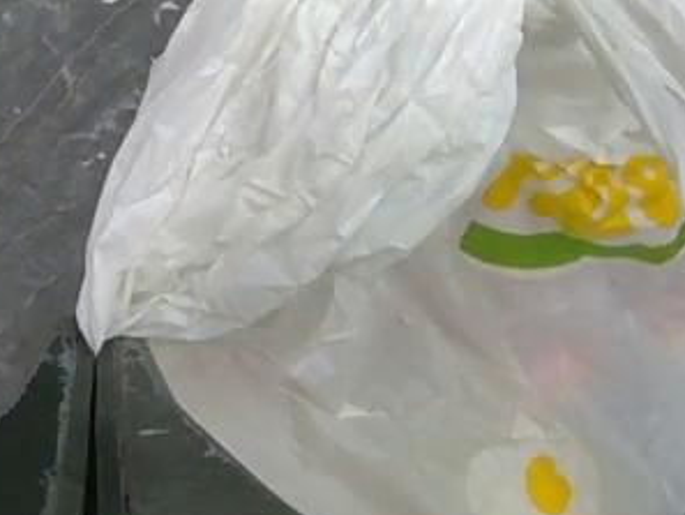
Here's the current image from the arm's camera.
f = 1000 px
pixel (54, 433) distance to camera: 9.6 centimetres
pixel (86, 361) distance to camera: 12.2 centimetres
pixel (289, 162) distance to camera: 13.9 centimetres
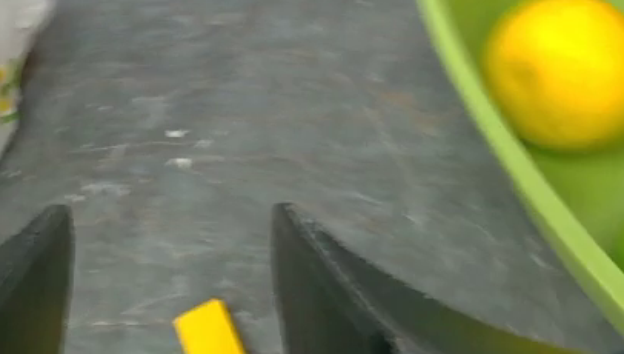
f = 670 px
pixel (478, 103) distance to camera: 28.9 centimetres
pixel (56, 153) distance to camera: 43.3 centimetres
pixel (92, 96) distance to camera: 45.8 centimetres
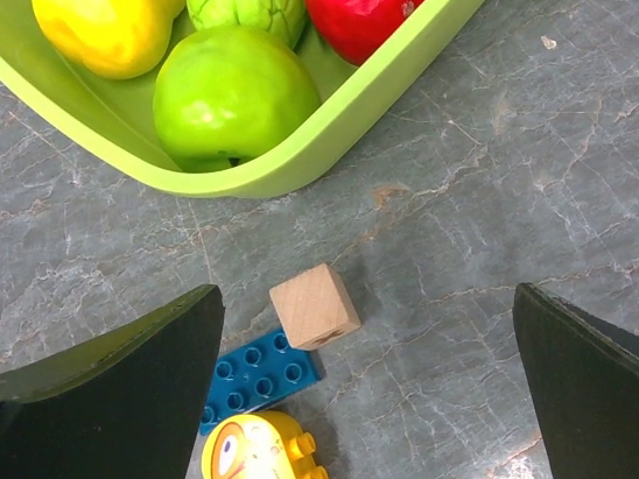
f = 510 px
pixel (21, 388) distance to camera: 7.8 centimetres
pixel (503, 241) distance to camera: 24.6 centimetres
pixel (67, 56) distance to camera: 30.9 centimetres
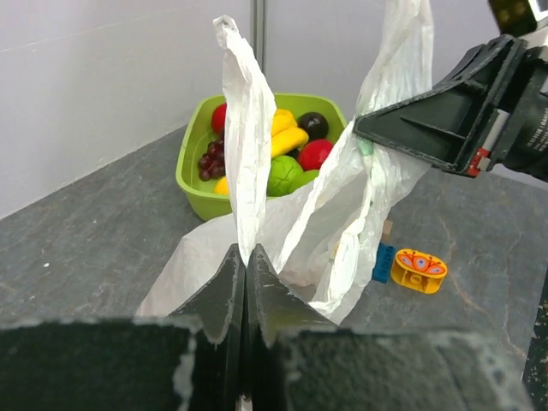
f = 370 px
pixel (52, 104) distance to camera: 57.0 centimetres
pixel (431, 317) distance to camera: 46.2 centimetres
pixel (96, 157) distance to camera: 67.0 centimetres
